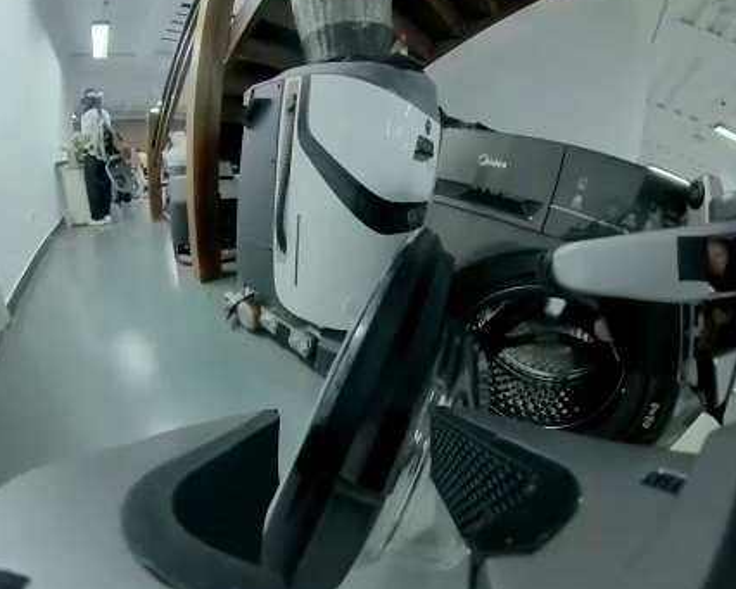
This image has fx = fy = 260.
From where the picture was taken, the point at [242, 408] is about 83.5 cm away.
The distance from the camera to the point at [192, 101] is 97.4 cm.
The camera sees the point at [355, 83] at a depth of 57.3 cm.
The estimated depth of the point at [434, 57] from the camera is 140.7 cm.
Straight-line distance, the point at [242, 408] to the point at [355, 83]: 108.8 cm.
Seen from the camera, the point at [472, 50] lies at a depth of 125.3 cm.
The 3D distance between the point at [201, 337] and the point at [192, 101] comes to 121.3 cm.
